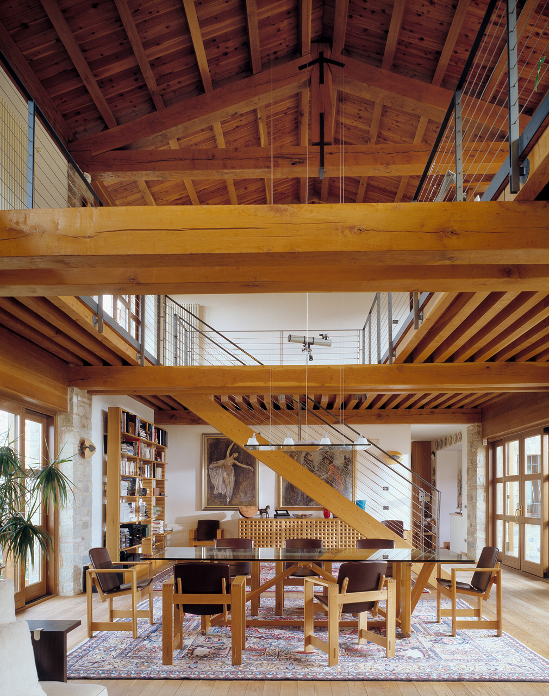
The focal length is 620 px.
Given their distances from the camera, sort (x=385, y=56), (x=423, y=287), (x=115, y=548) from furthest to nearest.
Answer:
1. (x=115, y=548)
2. (x=385, y=56)
3. (x=423, y=287)

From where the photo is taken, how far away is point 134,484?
946 cm

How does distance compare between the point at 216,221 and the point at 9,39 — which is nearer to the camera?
the point at 216,221

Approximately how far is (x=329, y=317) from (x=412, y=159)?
17.5 feet

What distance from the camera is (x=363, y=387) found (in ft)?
25.5

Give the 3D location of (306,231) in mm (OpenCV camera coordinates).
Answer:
(177, -640, 3387)

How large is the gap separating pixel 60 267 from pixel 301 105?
571 cm

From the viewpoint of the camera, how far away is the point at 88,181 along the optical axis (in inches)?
261

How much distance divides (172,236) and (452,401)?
8353mm

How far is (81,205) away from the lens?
7.50m

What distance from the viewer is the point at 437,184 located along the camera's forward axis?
8258 mm

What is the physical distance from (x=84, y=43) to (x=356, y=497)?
8.88 m

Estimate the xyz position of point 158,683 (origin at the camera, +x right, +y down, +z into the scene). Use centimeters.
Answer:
(-83, 240, 442)

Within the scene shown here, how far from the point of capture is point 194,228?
343 cm

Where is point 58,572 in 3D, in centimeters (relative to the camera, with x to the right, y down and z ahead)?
(-264, 275, 756)

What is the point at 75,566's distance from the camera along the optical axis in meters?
7.57

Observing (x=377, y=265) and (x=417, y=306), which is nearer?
(x=377, y=265)

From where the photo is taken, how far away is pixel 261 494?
12.0 meters

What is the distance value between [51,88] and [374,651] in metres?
6.27

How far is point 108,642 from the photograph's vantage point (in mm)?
5395

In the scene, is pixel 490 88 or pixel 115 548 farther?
pixel 115 548

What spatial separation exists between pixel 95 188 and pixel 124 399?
3.40m

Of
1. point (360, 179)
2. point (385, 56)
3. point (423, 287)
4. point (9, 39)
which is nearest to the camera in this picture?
point (423, 287)
